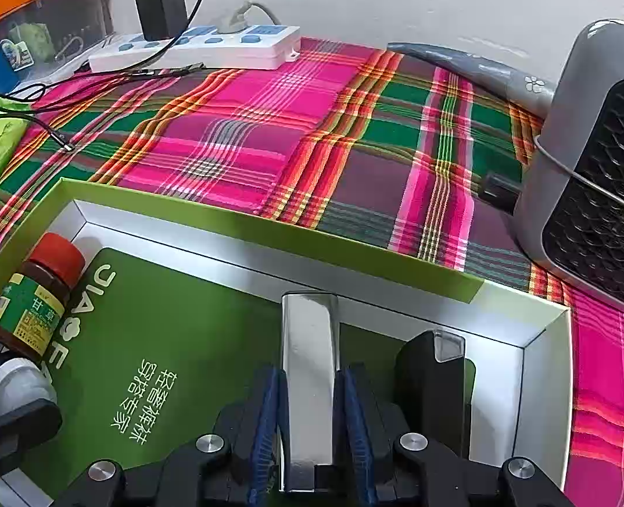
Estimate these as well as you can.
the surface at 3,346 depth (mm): 103
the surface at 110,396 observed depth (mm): 118
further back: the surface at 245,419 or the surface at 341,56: surface at 341,56
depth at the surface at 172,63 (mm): 313
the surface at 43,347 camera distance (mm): 119
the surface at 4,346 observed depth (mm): 103
